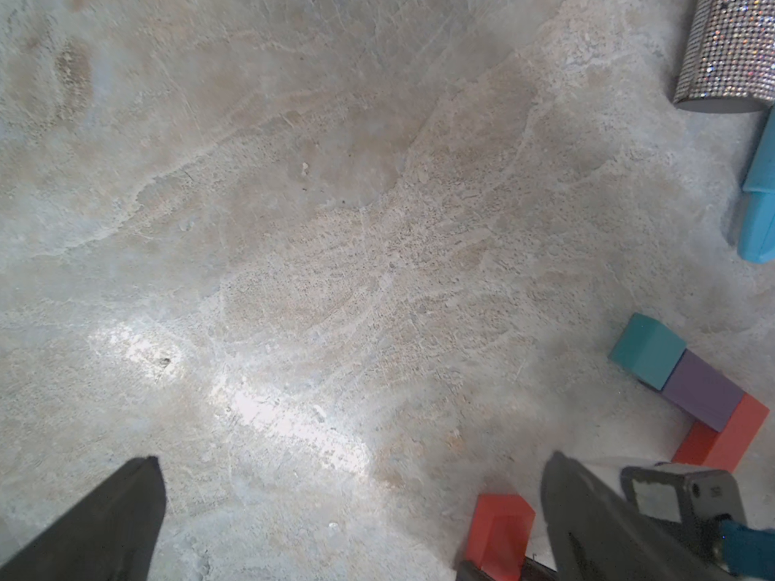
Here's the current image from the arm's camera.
Q1. How far does the hand need to go straight ahead to be even with the teal-purple-red run at (704, 389) in cm?
A1. 11.4 cm

Q2. Relative to the hand, does the teal-purple-red run at (704, 389) fall on the left or right?
A2. right

